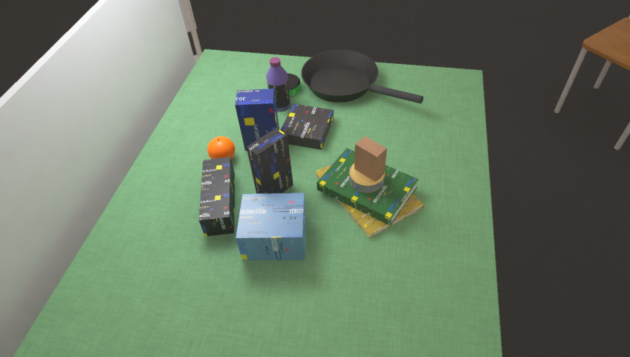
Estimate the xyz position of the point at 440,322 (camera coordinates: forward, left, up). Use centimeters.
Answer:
(92.6, -25.2, -29.0)

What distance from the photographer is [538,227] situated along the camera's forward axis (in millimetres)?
2173

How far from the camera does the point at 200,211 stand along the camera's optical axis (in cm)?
105.9

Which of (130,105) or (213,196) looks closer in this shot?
(213,196)

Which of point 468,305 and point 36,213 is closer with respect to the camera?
point 468,305

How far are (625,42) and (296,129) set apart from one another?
203.7 centimetres

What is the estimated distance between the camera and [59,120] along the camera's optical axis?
1.046 meters

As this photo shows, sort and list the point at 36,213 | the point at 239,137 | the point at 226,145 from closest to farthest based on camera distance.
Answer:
the point at 36,213
the point at 226,145
the point at 239,137

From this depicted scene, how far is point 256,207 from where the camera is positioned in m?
1.028

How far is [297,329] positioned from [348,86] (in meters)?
0.797

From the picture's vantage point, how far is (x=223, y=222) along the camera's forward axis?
105.6cm

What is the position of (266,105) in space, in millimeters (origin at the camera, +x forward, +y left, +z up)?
(1157, 123, 184)

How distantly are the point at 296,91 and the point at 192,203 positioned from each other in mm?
491

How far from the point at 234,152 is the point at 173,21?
1.888ft

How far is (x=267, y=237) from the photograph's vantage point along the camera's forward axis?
0.973m

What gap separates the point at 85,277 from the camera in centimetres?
103.0

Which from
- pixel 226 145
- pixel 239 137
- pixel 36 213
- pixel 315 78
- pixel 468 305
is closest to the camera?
pixel 468 305

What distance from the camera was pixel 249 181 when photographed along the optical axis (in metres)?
1.200

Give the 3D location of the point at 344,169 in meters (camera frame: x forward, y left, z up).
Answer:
(1.157, -0.074, 0.023)

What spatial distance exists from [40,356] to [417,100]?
42.39 inches

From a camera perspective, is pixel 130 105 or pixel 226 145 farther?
pixel 130 105

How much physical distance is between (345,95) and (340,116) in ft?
0.204

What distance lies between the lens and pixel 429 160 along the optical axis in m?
1.223
